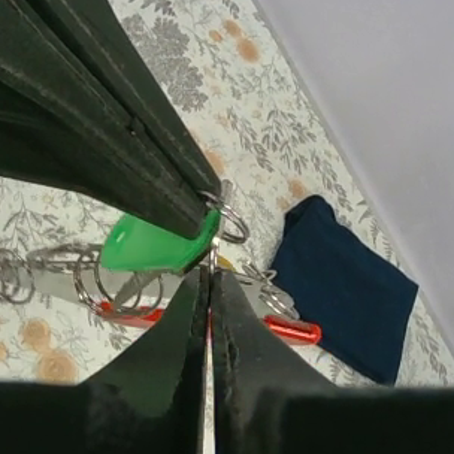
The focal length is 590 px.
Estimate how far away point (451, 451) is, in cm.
3.2
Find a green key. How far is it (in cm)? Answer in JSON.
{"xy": [138, 244], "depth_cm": 14.2}
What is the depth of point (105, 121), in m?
0.106
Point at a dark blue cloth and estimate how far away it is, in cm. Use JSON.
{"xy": [347, 288], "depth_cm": 75.1}
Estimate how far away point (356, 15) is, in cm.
81.2
